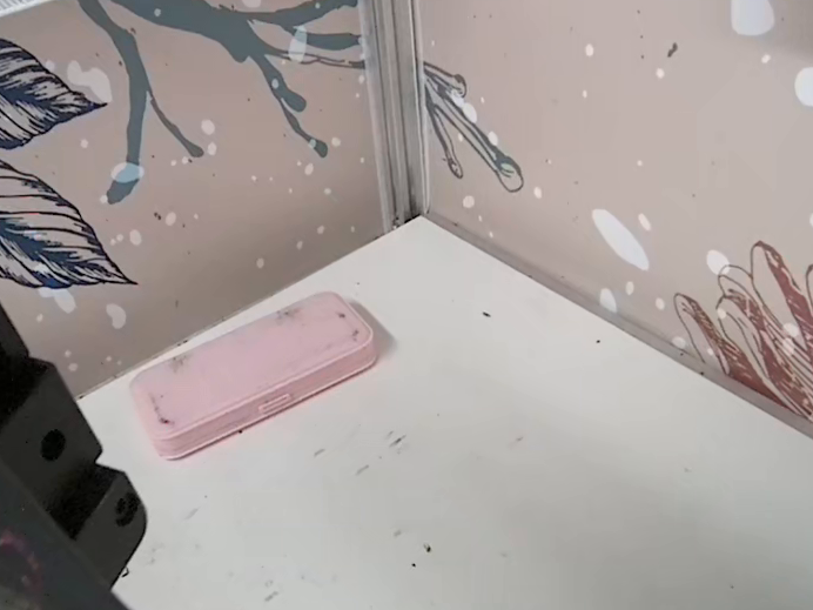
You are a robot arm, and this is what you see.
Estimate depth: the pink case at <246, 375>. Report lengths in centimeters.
65.9 centimeters
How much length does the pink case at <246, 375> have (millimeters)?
203 millimeters
